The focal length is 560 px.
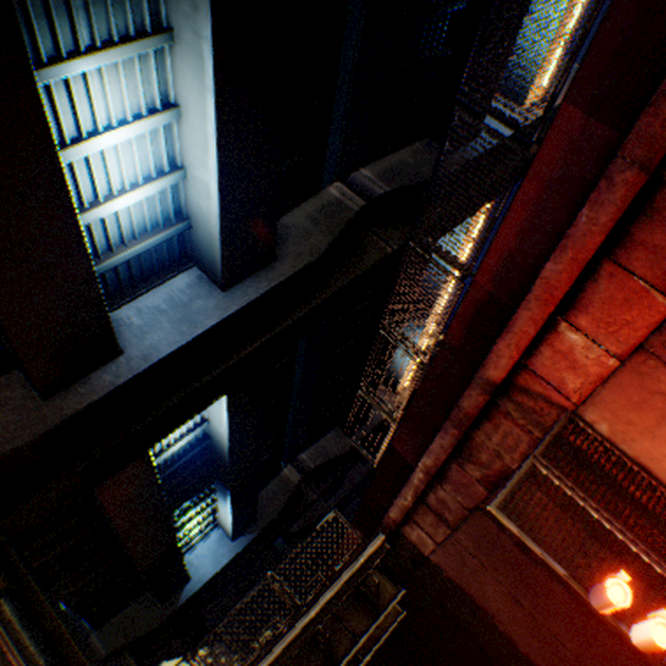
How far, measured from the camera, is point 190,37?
1094 cm

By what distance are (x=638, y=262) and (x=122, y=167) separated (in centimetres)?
1110

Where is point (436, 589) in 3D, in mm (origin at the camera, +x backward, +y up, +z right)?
(-15744, -7065, 2870)

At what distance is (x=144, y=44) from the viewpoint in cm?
1097

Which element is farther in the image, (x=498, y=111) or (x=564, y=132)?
(x=498, y=111)

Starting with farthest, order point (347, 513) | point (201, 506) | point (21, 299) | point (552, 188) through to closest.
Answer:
point (347, 513) → point (201, 506) → point (21, 299) → point (552, 188)

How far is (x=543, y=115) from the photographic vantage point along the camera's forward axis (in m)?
6.39

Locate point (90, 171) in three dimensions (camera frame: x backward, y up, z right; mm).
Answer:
(-12449, 3600, -5369)

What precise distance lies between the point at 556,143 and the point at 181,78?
8.69 metres

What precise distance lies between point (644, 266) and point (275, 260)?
12719 mm

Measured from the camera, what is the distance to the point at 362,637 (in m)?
16.1

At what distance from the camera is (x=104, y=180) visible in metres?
12.9

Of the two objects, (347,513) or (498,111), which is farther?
(347,513)

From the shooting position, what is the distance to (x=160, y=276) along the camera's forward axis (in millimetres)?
16496

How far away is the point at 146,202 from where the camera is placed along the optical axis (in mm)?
14166

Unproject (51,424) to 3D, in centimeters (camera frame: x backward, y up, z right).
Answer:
(-1364, -215, -670)

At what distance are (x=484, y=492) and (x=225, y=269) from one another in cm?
918

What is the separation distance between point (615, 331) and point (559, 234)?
1394 mm

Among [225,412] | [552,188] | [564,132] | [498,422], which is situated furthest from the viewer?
[225,412]

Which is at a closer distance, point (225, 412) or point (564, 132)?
point (564, 132)

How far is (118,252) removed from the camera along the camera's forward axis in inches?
574

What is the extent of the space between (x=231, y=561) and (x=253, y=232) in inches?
1120

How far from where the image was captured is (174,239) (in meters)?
16.0
